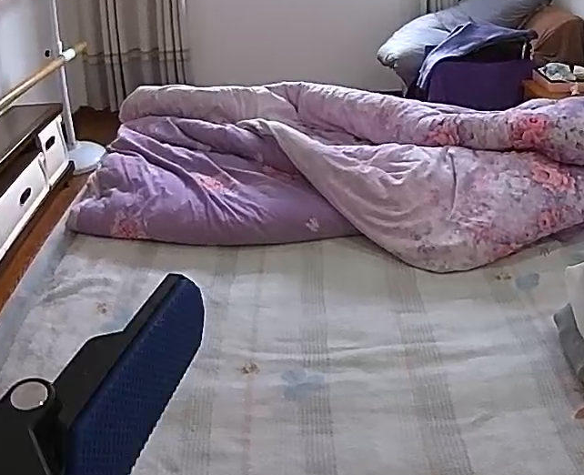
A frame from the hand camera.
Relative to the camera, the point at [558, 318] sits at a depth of 103.1 cm.
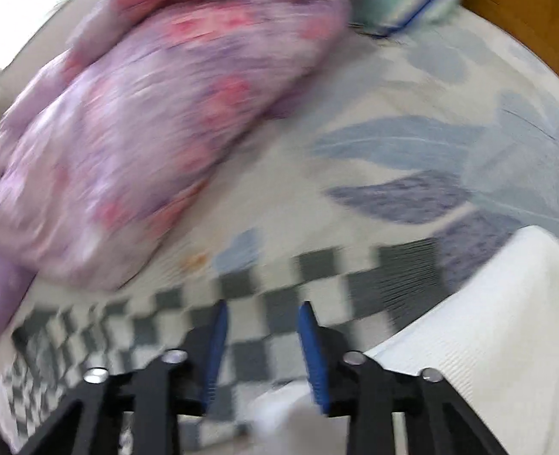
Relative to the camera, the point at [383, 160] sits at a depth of 31.8 cm.
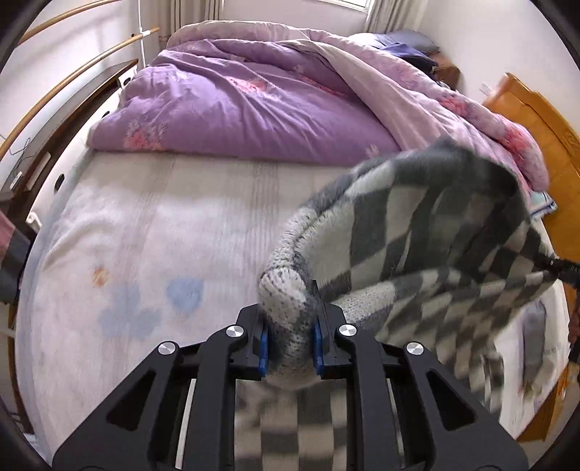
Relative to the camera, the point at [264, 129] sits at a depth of 37.0 cm.
